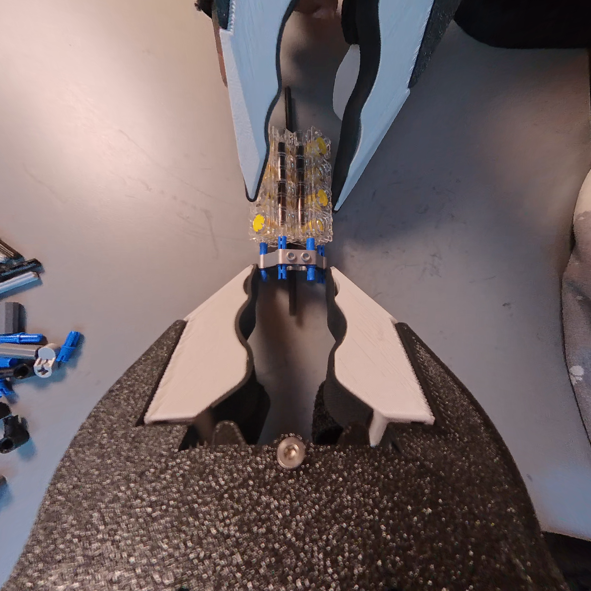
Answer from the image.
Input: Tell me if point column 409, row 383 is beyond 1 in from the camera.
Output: Yes.
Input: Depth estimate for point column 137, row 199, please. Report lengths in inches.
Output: Approx. 5.8 in.
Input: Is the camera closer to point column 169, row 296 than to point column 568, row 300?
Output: Yes.
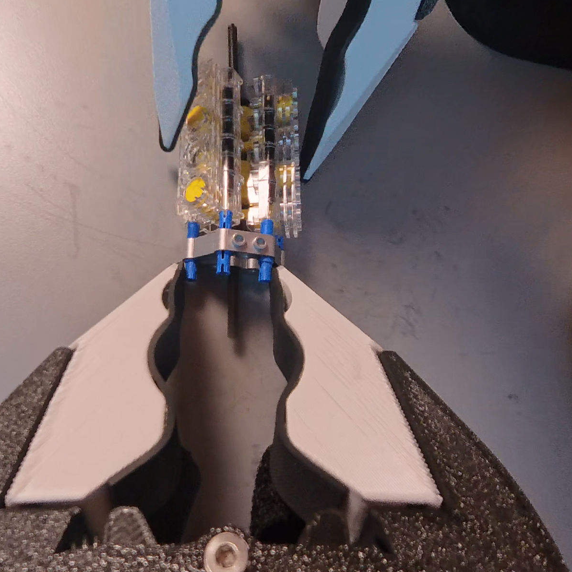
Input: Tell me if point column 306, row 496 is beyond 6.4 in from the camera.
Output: No.
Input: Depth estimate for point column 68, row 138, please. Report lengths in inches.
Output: Approx. 5.9 in.
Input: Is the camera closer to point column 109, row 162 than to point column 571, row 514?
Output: Yes.
